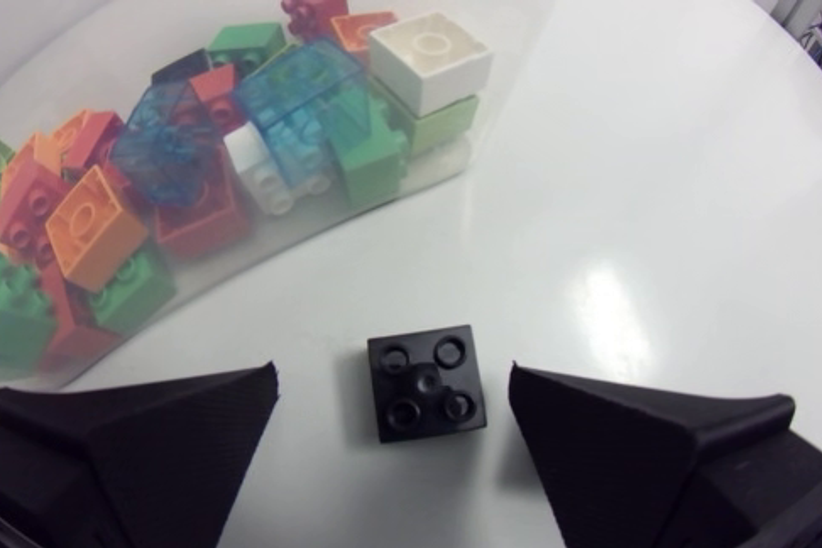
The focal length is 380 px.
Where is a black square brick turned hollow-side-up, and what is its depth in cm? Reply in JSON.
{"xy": [425, 366], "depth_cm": 10.8}
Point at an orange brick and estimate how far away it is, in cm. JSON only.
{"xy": [97, 230], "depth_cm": 7.1}
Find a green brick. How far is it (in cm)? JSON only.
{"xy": [139, 290], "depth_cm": 10.3}
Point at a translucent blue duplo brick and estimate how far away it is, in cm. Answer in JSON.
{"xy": [315, 75], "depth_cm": 7.0}
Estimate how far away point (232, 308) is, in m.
0.134
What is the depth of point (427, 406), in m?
0.105
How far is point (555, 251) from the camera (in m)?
0.138
